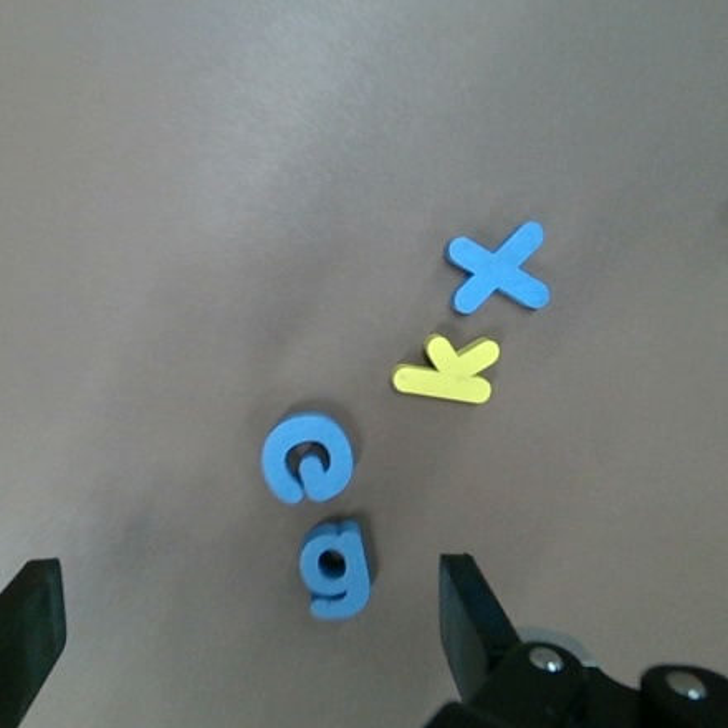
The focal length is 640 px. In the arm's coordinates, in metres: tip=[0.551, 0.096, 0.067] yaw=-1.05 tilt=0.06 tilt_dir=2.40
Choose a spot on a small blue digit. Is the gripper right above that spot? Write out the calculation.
Small blue digit: at (333, 563)
Where the gripper would land: (271, 480)
Error right in the image ≈ 0.021 m
Error up in the image ≈ -0.035 m
Image right, in the arm's axes = (cos(yaw), sin(yaw)) = (cos(-1.05), sin(-1.05)) = (0.498, -0.867)
Image up, in the arm's axes = (-sin(yaw), cos(yaw)) = (0.867, 0.498)
Move = error right × image right + error up × image up = 0.021 × (0.498, -0.867) + (-0.035) × (0.867, 0.498) = (-0.020, -0.036) m
New position = tip + move = (0.551, 0.096) + (-0.020, -0.036) = (0.531, 0.060) m
Distance to move = √((-0.020)² + (-0.036)²) = 0.041 m
Lined up (within 0.02 m)? 0.041 ≥ 0.02, so no
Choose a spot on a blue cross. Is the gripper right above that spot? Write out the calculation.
Blue cross: at (495, 272)
Where the gripper would land: (271, 480)
Error right in the image ≈ 0.075 m
Error up in the image ≈ 0.071 m
Image right, in the arm's axes = (cos(yaw), sin(yaw)) = (cos(-1.05), sin(-1.05)) = (0.498, -0.867)
Image up, in the arm's axes = (-sin(yaw), cos(yaw)) = (0.867, 0.498)
Move = error right × image right + error up × image up = 0.075 × (0.498, -0.867) + 0.071 × (0.867, 0.498) = (0.099, -0.030) m
New position = tip + move = (0.551, 0.096) + (0.099, -0.030) = (0.650, 0.066) m
Distance to move = √(0.099² + (-0.030)²) = 0.103 m
Lined up (within 0.02 m)? 0.103 ≥ 0.02, so no
